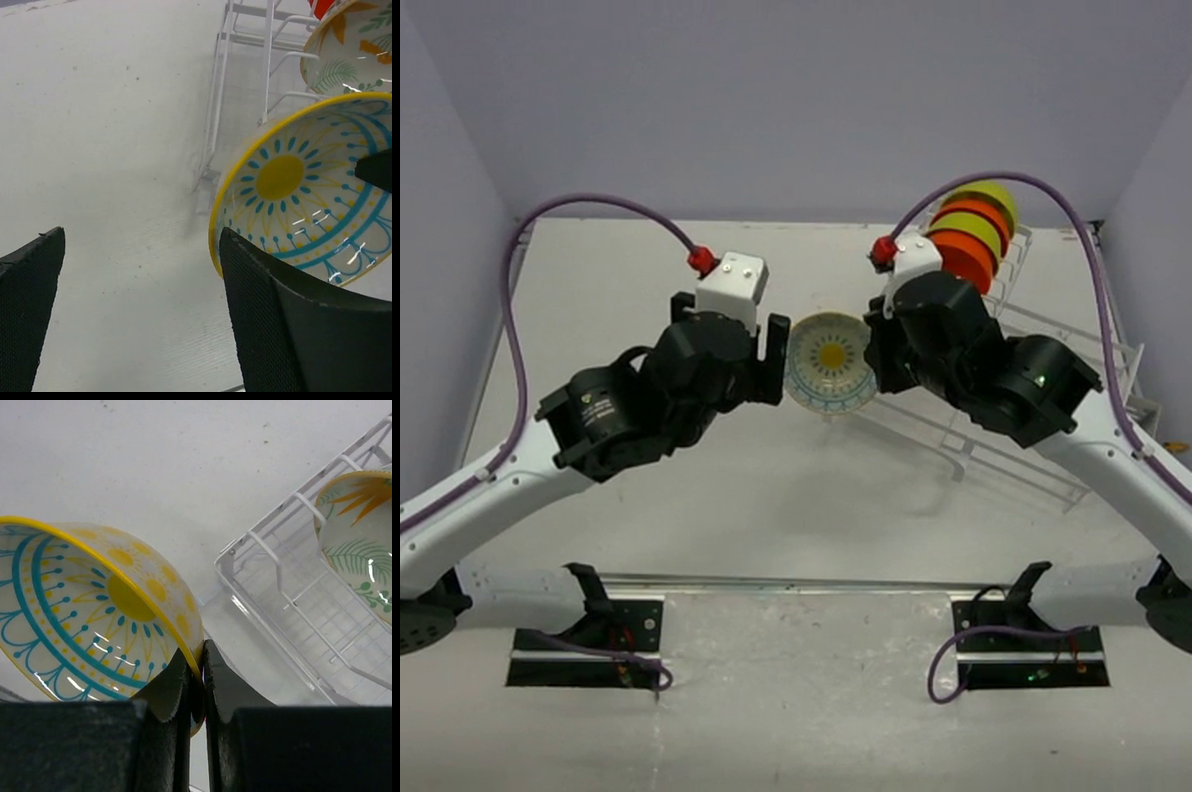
Question: What side-to-side motion aligns the claw with the sun-patterned bowl seen at (x=315, y=220)? I need it in inches. Positive means right.
Answer: +4.3

Question: By how much should the gripper move forward to bring its tips level with the sun-patterned bowl seen at (x=315, y=220)? I need it in inches.
Answer: 1.7

